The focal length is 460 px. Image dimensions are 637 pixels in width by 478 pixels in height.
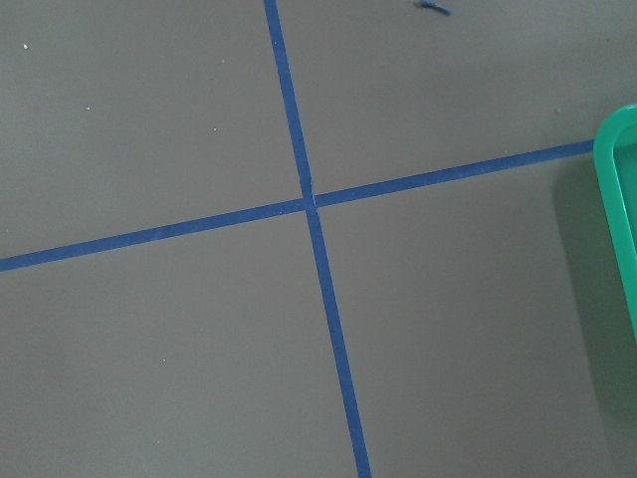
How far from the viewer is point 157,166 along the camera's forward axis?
1.215 feet

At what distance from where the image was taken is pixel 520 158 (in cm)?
36.5

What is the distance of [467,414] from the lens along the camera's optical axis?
35.7cm

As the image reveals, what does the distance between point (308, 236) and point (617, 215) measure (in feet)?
0.736

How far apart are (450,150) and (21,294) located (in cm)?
36.0

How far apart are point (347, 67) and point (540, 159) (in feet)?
0.556

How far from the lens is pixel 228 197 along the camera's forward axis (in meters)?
0.368

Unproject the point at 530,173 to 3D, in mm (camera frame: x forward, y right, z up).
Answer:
(364, 167, 53)

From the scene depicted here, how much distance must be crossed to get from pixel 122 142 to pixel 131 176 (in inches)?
1.12

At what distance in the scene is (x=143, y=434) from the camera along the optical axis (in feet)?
1.184

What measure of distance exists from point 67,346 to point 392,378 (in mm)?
257

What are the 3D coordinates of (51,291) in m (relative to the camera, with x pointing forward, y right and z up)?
(0.367, -0.213, -0.039)

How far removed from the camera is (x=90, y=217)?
37.0cm

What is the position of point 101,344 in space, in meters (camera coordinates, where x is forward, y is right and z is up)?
(0.365, -0.172, -0.081)

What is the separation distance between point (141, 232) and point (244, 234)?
82 mm

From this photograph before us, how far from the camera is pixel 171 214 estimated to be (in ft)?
1.209

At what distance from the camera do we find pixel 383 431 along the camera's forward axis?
357 mm

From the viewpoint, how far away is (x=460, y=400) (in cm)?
35.7
